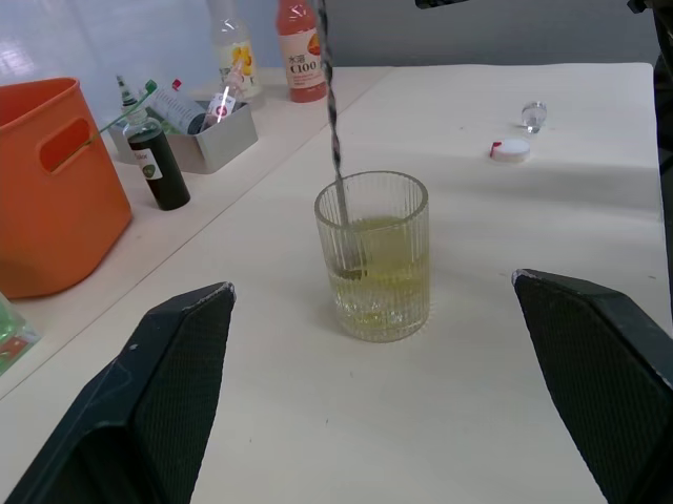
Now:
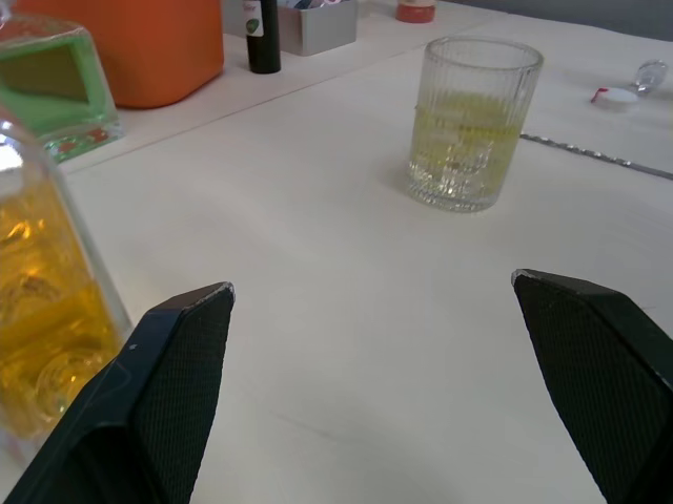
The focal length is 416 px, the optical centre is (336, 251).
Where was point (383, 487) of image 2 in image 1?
out of view
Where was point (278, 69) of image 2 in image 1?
[187, 200]
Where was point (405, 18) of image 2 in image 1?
[301, 99]
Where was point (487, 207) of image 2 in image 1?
[421, 325]
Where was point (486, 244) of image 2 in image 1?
[429, 376]
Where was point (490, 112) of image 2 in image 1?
[394, 255]
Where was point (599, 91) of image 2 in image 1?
[494, 146]
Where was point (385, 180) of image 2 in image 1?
[317, 318]
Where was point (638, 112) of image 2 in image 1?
[534, 158]
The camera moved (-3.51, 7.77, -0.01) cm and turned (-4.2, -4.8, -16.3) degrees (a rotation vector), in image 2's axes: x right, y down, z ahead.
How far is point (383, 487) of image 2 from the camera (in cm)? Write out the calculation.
Same point in image 1: out of view, so can't triangulate
Depth by eye ≈ 14.5 cm
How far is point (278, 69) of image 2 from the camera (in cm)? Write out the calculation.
Same point in image 1: (187, 200)
Lens distortion: small
Without the rotation = (187, 200) rotated by (4.2, 4.8, 16.3) degrees = (247, 136)
Shift in y = 136 - 69 = 67 px
Pixels from centre = 136 - 251 = -115 px
Depth = (focal length * move down - pixels from centre * move ahead) / shift = (416 * 7.77 - (-115) * (-0.01)) / 67 = (3232.32 - 1.15) / 67 = 3231.17 / 67 = 48.2 cm
